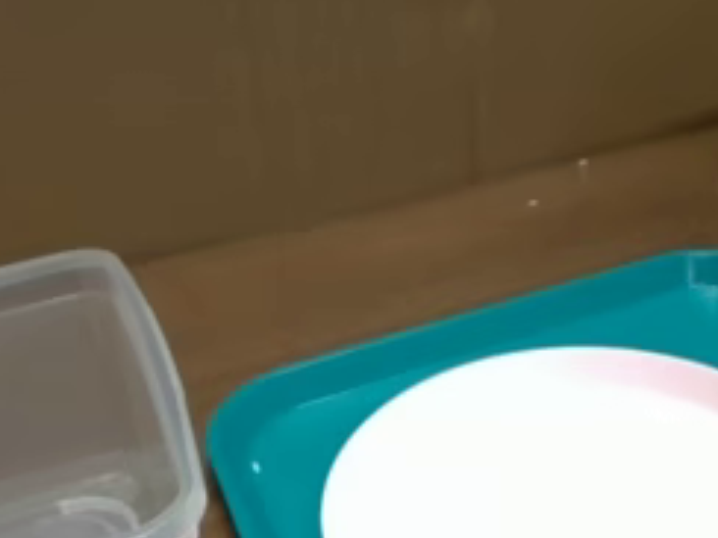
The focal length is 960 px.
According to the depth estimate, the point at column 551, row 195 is 0.64 m from the camera.
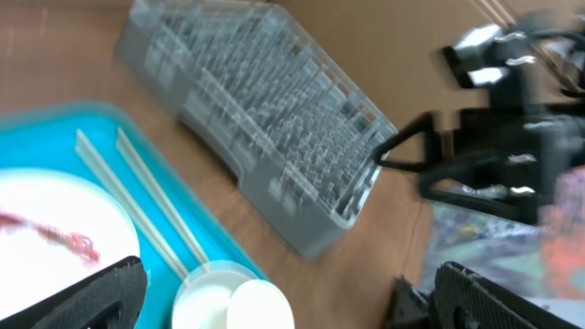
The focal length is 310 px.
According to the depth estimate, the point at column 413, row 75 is 0.83 m from the camera.
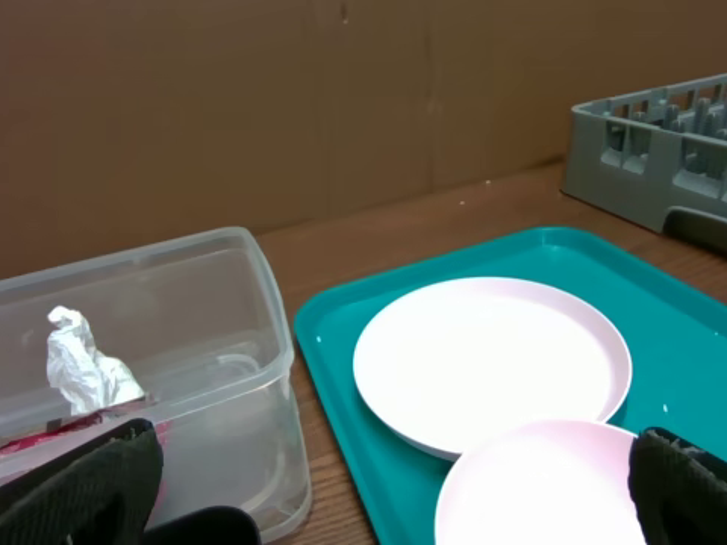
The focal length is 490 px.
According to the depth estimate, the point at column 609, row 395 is 0.30 m from the camera.
